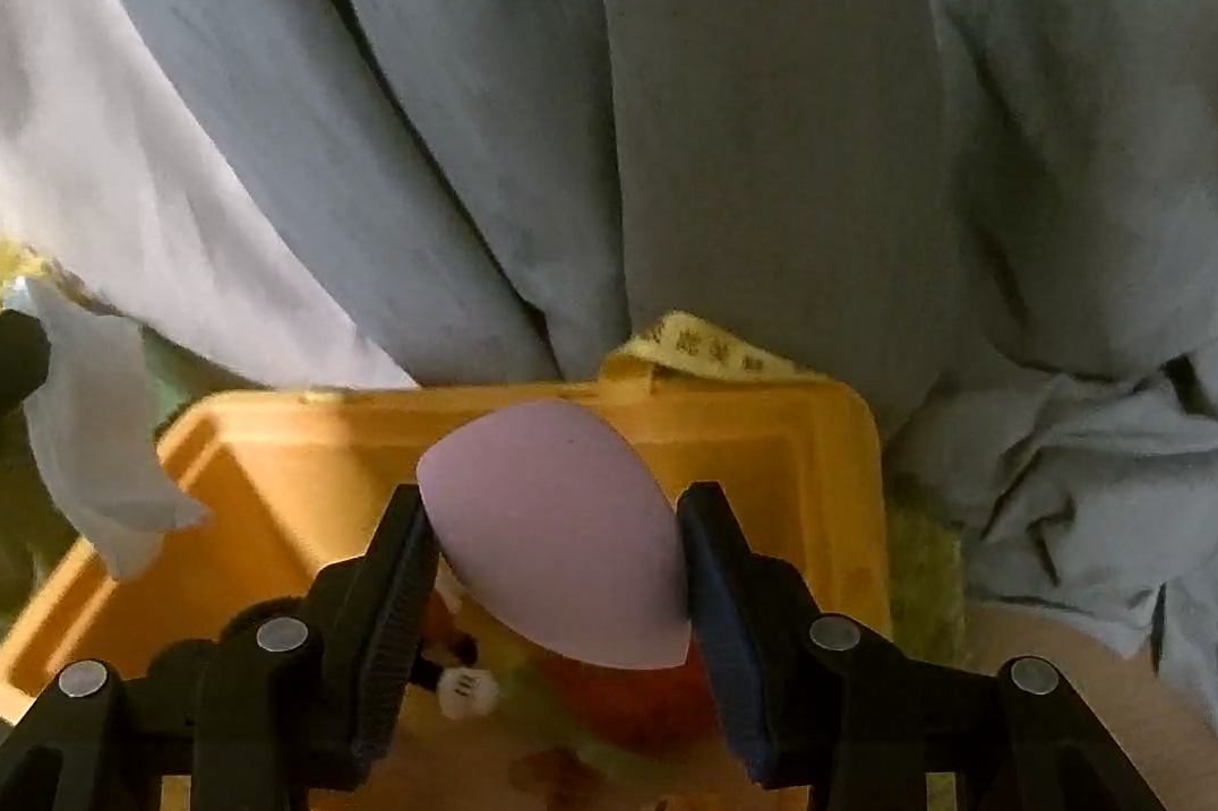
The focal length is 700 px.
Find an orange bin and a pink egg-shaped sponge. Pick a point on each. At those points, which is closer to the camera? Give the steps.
Orange bin: at (296, 475), depth ≈ 30.6 cm
Pink egg-shaped sponge: at (554, 520), depth ≈ 9.6 cm
Depths: 9.6 < 30.6
Answer: pink egg-shaped sponge
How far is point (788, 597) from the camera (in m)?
0.082
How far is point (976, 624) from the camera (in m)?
0.272
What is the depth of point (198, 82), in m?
0.237
